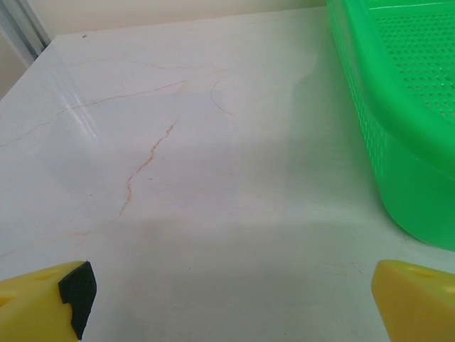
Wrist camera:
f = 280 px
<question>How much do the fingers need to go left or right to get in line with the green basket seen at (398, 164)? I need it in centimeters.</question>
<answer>right by 7.5 cm</answer>
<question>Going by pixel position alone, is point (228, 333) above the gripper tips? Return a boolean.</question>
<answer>false</answer>
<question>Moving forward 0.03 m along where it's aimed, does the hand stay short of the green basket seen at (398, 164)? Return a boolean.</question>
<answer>true</answer>
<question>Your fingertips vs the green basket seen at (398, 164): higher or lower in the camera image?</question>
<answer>lower</answer>
